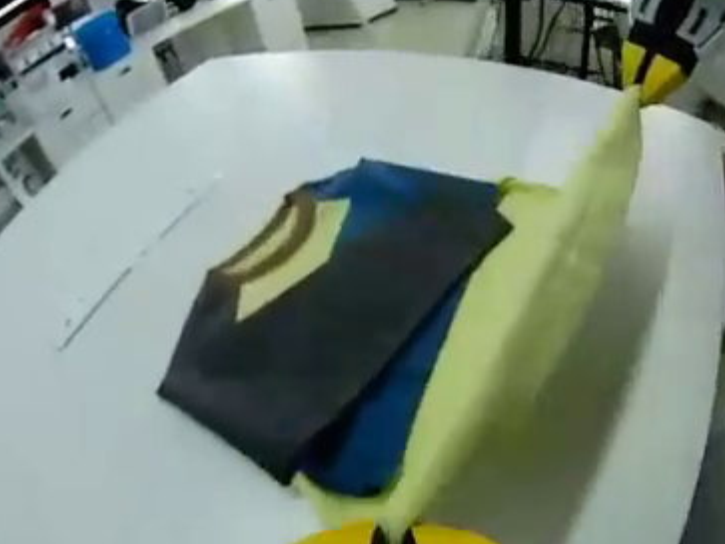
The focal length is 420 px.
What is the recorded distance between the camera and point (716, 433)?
0.207m

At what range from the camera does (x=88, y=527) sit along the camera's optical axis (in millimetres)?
242

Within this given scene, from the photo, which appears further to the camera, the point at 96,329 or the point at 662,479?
the point at 96,329

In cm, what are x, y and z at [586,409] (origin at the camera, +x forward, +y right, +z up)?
(24.0, 14.7, -8.6)

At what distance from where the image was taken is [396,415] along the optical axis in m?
0.258

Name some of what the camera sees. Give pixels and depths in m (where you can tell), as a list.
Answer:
- white counter [32, 475]
- garment [334, 325]: 0.316 m

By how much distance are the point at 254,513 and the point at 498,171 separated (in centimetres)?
38.6

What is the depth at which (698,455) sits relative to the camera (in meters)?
0.198

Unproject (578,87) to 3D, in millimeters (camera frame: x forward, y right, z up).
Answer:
(554, 322, 301)

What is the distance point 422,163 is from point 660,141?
320mm

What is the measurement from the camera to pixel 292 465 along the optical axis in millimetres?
242

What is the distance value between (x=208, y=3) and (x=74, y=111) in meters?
1.842

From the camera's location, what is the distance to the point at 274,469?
0.244 metres

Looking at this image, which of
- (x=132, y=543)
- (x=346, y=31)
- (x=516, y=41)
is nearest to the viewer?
(x=132, y=543)

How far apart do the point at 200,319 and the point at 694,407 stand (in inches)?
15.82

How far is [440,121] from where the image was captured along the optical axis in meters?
0.517

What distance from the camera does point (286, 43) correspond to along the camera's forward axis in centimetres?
284.4

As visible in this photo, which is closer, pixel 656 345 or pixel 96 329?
pixel 656 345
